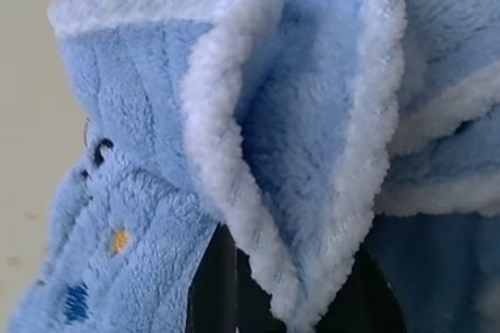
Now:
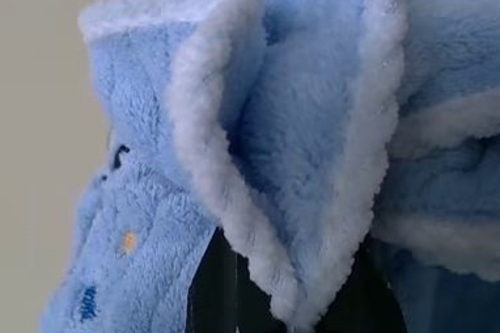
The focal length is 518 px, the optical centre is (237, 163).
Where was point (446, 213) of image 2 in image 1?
moved
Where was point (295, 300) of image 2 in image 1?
moved
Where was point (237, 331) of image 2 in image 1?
on the gripper
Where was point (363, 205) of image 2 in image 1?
moved
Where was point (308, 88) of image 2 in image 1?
moved
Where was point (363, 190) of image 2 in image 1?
moved
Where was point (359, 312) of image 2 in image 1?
on the gripper
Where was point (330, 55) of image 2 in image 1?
moved
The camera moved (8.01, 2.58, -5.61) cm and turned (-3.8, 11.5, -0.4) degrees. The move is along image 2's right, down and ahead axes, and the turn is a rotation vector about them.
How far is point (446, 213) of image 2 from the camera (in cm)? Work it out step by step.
Match in image 1: it moved, so can't triangulate
Estimated depth ≈ 10.0 cm
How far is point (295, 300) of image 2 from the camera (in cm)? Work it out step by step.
Match in image 1: it moved, so can't triangulate
Estimated depth ≈ 8.1 cm
